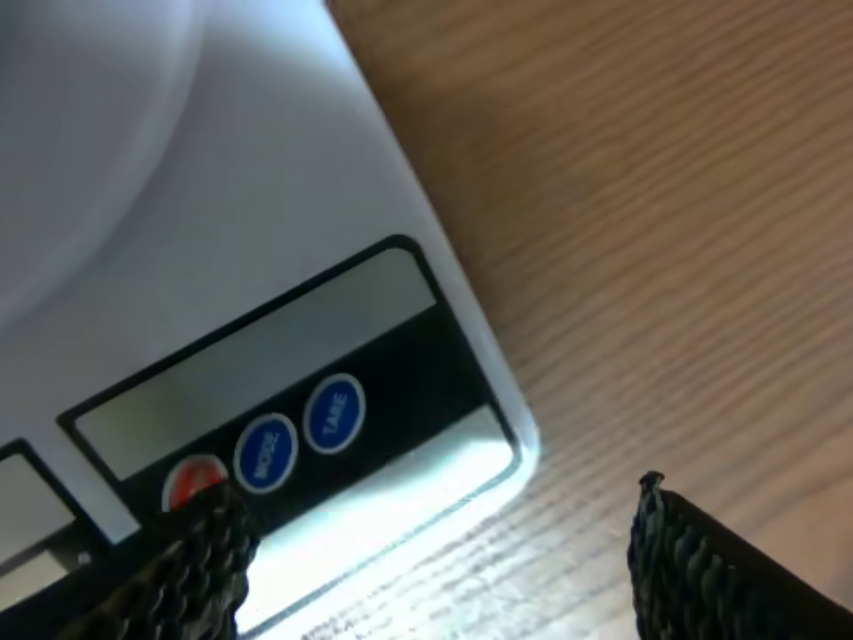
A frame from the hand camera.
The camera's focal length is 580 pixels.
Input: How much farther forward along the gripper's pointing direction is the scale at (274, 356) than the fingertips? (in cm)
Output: 1.9cm
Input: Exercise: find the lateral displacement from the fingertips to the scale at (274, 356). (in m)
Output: 0.030m left
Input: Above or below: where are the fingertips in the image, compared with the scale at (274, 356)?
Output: below
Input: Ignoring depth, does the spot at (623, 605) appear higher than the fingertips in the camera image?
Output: no
